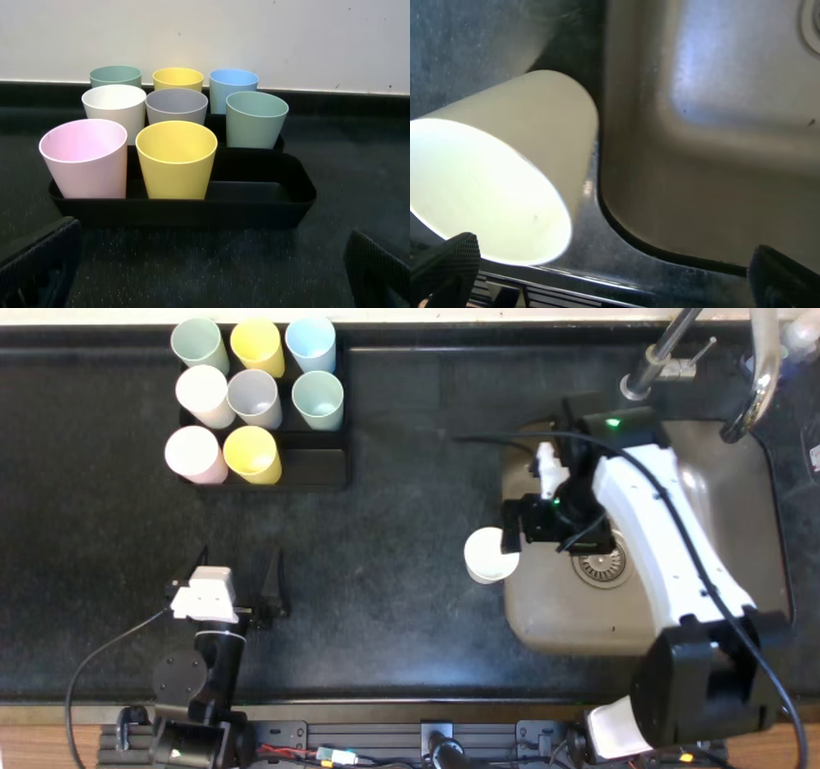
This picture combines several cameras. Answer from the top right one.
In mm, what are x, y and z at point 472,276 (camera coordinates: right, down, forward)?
(-48, 41, 93)

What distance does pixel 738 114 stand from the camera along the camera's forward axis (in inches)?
7.47

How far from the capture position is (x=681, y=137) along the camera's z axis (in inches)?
7.93

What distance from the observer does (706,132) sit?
20.0 centimetres

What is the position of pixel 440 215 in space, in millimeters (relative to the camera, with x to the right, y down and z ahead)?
(-90, 31, 142)

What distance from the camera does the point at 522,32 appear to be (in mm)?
165

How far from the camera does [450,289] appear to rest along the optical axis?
0.267ft

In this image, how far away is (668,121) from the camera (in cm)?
19.7

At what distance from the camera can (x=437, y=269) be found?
2.94 inches

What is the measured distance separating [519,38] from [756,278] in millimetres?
170

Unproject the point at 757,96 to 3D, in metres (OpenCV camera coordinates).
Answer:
(0.092, -0.037, 0.181)

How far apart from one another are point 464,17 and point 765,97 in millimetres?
193

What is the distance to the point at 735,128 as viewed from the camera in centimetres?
19.5

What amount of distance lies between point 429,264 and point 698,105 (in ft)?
0.560

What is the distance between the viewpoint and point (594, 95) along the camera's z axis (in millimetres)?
178
